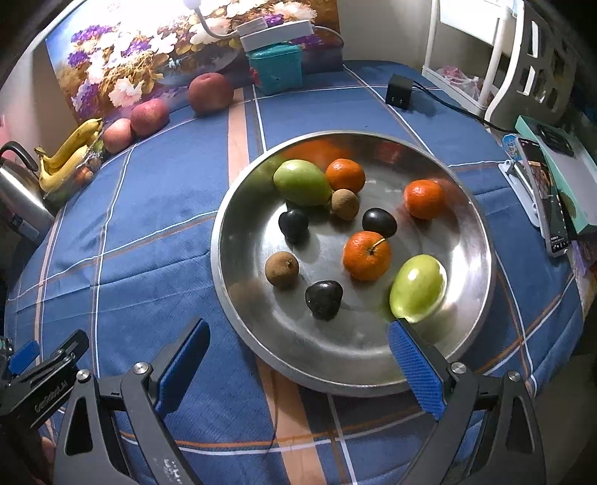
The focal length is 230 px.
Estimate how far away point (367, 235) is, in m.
0.158
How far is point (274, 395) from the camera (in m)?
0.144
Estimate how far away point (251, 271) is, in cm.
18.0
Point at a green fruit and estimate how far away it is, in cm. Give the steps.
Location: (299, 181)
Endpoints: (282, 163), (323, 204)
Size in the image = sqrt((323 - 282)^2 + (204 - 163)^2) = 58 px
Physical size: about 5.0 cm
Depth = focal length * physical size / size in the image = 230 * 5.0 / 58 = 19.8 cm
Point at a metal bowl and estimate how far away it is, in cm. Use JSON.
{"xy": [343, 356], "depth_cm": 14.9}
